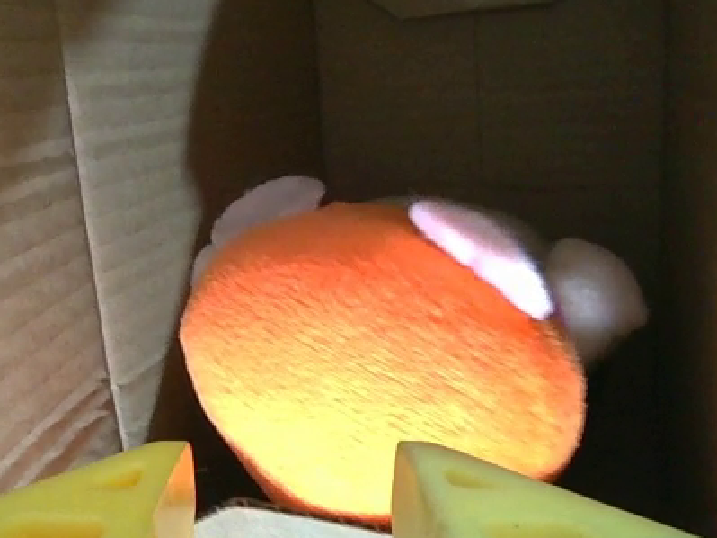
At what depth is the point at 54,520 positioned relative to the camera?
71 mm

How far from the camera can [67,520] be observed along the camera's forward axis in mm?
71

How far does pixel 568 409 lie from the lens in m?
0.136

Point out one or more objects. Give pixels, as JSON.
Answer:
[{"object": "orange plush toy", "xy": [387, 353]}]

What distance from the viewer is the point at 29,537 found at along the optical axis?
71mm

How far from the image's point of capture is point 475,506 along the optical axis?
0.251 ft
